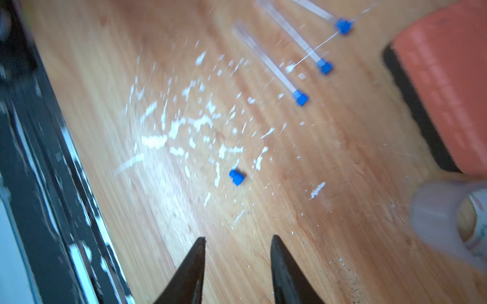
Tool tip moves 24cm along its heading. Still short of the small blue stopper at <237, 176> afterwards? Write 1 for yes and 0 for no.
0

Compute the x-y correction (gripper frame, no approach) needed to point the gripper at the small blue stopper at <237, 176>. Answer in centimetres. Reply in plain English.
Aligning the claw with the small blue stopper at <237, 176> in gripper coordinates takes 0.3cm left and 5.5cm down.

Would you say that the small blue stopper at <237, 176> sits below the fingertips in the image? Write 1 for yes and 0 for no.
0.

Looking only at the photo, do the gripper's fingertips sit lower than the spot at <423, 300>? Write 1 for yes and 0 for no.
0.

